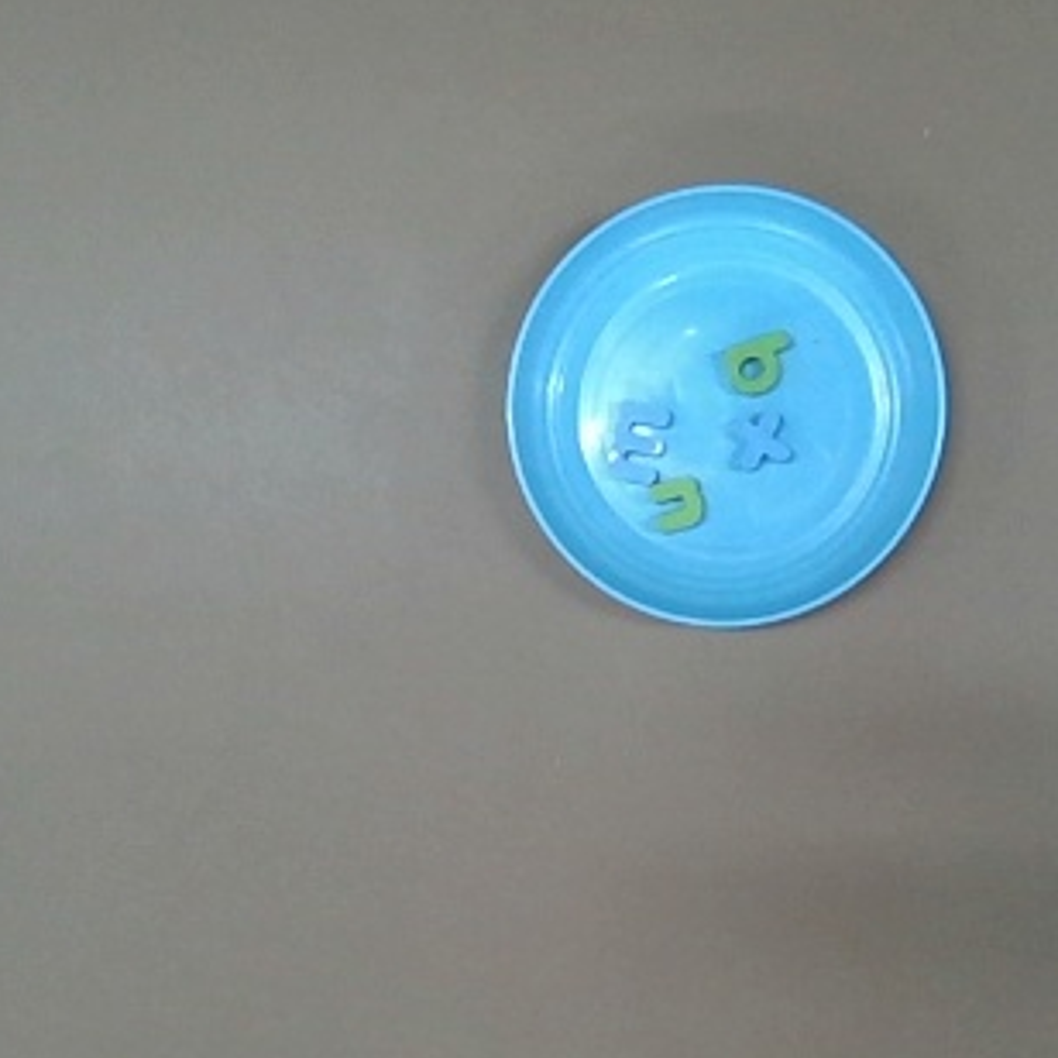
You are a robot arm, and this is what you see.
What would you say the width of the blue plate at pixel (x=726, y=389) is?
Roughly 19.9 centimetres.
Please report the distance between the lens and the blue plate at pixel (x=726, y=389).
62.2 centimetres or so.
